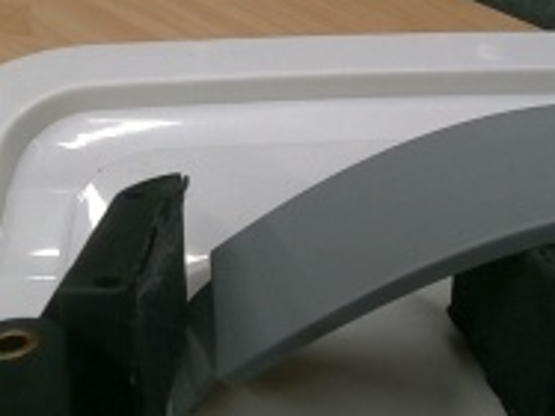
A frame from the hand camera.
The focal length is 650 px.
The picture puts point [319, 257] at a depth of 3.4 in.
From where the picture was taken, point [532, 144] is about 3.3 in away.
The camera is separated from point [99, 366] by 2.8 in.
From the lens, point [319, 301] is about 3.2 in away.
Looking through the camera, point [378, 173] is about 3.5 in away.
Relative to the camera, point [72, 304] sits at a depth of 2.7 in.
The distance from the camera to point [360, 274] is 3.1 in.
